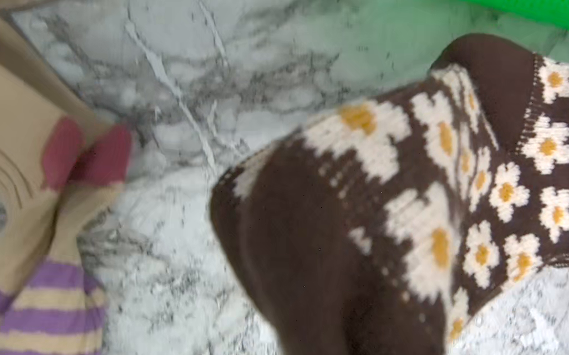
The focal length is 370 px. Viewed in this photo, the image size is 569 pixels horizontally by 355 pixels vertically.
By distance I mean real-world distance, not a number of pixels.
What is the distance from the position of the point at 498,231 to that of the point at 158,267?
0.23m

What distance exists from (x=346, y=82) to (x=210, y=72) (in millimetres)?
106

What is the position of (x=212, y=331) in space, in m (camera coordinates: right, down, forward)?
(-0.043, 0.094, 0.279)

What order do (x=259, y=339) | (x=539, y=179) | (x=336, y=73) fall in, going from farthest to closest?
(x=336, y=73), (x=259, y=339), (x=539, y=179)

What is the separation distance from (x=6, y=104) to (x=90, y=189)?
0.252ft

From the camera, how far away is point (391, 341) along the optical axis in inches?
2.73

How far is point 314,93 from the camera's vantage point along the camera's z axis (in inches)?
11.68

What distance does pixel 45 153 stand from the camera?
0.854 ft

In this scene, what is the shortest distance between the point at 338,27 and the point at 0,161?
0.24 m

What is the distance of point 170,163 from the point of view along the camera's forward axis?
29.4 centimetres

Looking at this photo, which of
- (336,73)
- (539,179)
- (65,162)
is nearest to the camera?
(539,179)

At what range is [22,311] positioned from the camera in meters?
0.23

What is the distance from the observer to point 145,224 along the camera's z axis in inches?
11.40

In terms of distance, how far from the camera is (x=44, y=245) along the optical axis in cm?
25.9

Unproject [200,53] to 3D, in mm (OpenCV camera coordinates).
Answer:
(-62, -92, 304)

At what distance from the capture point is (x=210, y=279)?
0.928 feet

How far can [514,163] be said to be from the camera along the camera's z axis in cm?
13.6

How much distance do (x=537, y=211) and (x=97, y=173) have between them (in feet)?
0.83

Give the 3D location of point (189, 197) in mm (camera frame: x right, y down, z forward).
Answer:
(-63, 12, 291)

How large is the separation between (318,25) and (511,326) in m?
0.27

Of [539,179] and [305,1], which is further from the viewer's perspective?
[305,1]

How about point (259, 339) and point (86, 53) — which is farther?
point (86, 53)

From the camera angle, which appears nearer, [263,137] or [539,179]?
[539,179]
